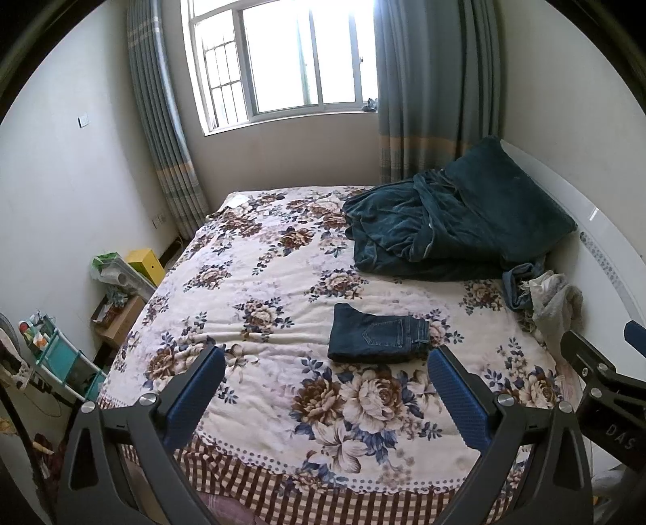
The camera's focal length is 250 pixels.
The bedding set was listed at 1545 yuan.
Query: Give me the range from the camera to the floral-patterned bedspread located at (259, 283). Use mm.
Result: 1028 millimeters.
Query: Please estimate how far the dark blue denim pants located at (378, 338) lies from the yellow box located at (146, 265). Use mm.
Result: 1778 millimeters.
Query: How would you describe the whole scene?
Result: This is a bedroom with pale walls, a bright window and long grey-blue curtains. A large bed with a flowery cover fills most of the view, with bedding and clothes lying on it. Assorted items, including a yellow box and a small teal and white rack, stand along the left side, and dark gripper arms with blue pads show in the foreground.
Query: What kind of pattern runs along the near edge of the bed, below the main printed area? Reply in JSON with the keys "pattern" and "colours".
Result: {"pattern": "checked", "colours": ["brown", "cream"]}
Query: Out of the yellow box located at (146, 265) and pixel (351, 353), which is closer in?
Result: Pixel (351, 353).
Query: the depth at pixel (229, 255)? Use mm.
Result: 1200 millimeters.
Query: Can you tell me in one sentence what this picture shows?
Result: Robot grippers reach in over a bed with a floral cover, on which lie a folded piece of dark denim and a heap of dark teal bedding.
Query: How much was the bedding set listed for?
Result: 1545 yuan
